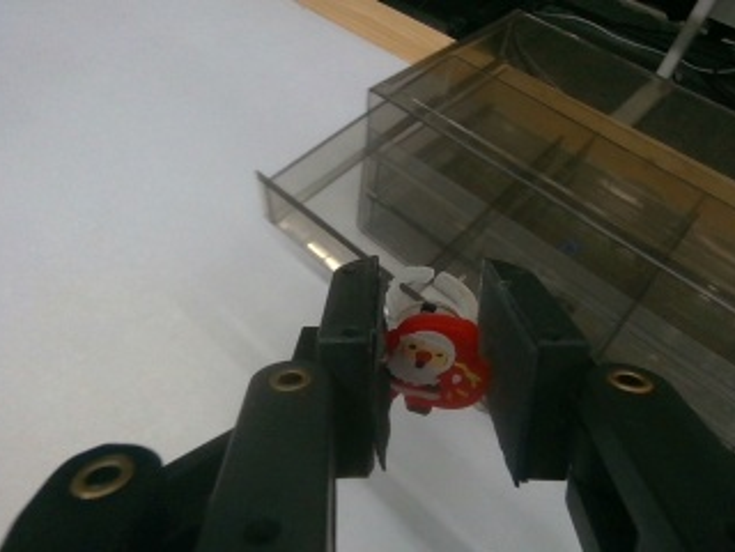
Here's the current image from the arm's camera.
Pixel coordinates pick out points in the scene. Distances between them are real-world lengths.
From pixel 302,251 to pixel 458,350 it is 228 mm.
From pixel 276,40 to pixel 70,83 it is 170 mm.
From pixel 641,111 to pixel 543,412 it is 268 mm.
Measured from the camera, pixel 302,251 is 310 mm away.
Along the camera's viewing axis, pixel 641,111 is 279 mm out.
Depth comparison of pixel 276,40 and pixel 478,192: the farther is pixel 276,40.
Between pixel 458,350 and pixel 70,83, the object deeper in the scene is pixel 70,83.
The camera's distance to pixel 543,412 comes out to 74 mm.
